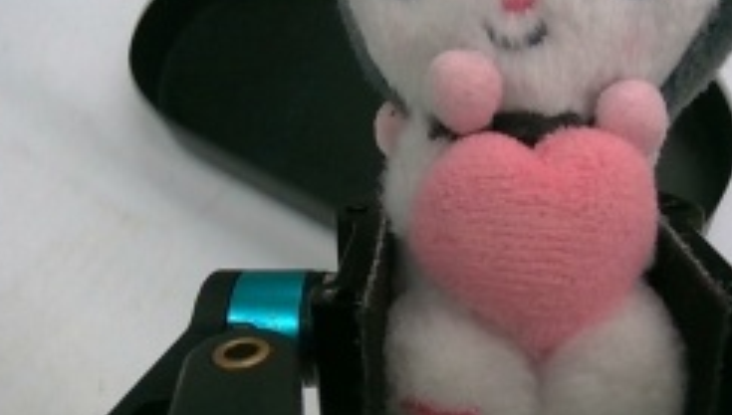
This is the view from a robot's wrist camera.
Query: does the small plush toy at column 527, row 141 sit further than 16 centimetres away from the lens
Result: No
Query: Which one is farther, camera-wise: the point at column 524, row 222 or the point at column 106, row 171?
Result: The point at column 106, row 171
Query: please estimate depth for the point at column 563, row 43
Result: 7.5 centimetres
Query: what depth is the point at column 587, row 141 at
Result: 7.4 centimetres
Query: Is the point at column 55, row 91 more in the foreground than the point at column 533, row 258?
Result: No
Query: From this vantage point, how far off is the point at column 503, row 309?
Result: 7.5 centimetres
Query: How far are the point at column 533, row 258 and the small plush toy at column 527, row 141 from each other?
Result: 1.5 centimetres
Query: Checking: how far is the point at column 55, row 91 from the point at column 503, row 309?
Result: 35.7 centimetres
